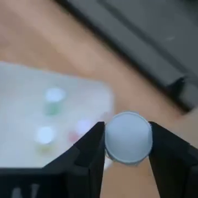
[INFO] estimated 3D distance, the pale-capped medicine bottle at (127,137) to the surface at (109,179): 10.4 in
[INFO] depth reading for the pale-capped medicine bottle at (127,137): 3.6 in
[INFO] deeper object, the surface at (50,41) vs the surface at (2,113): The surface at (50,41)
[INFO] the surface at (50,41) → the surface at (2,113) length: 7.4 in
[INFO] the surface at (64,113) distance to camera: 13.5 in
